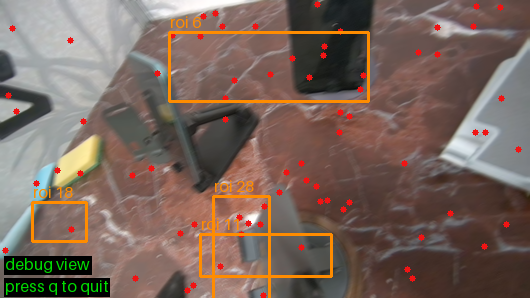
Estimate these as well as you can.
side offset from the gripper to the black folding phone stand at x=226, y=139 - 1.1cm to the left
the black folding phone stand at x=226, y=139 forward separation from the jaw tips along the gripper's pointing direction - 21.8cm
